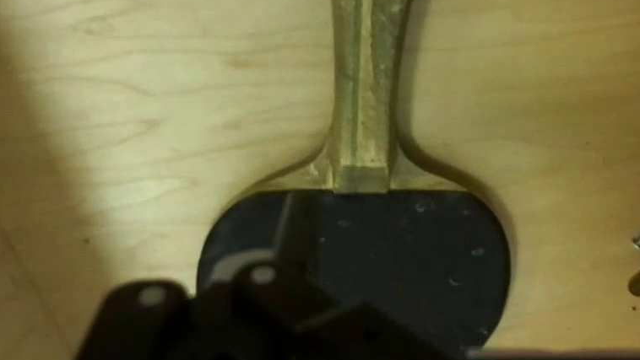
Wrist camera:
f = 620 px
The spot at pixel (128, 198) from the paddle located at (405, 244), distance in centimetres? Answer: 12.5
Give me the range from the camera to the drawer located at (583, 25). In centimetres, please. Answer: 23.9
The spot at pixel (615, 303) nearer to the lens than the spot at pixel (89, 174)? (yes/no) Answer: No
Would you say the spot at pixel (91, 200) sits under 20 cm away from the camera? (yes/no) Answer: No
Quick one: depth of the paddle located at (405, 244) in centimetres? Answer: 28.7
What's the distance from my viewpoint to the spot at pixel (520, 201) in centimetres? Answer: 28.9
